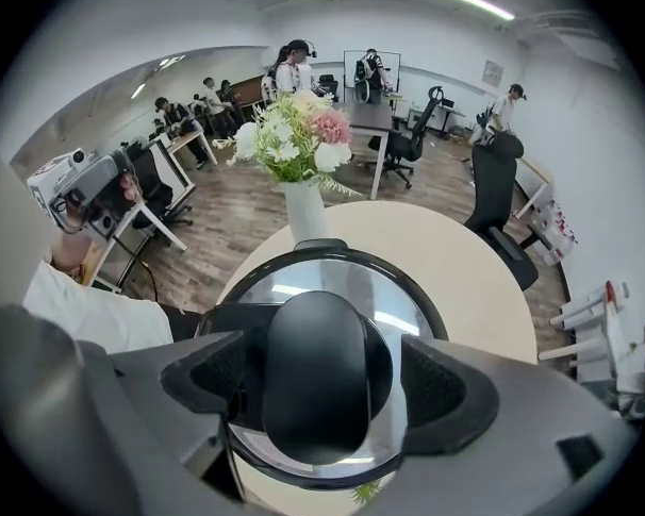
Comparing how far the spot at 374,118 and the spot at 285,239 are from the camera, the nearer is the spot at 285,239.
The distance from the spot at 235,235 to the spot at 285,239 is 4.3 feet.
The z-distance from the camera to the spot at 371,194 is 5.3 feet.
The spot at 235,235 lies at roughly 5.0 feet from the camera.
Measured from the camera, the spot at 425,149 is 8.0 feet away.
